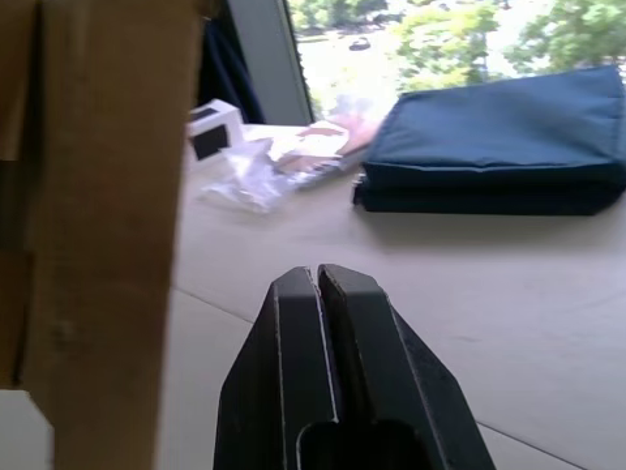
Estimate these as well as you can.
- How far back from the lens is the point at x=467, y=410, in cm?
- 6.5 centimeters
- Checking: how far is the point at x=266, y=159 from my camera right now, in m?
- 0.657 meters
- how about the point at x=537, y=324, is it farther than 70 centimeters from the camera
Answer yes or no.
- no
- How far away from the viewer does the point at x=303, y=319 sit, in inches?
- 2.9 inches
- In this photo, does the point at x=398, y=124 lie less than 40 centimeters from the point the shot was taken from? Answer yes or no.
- no
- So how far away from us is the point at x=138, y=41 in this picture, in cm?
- 7.2 centimeters
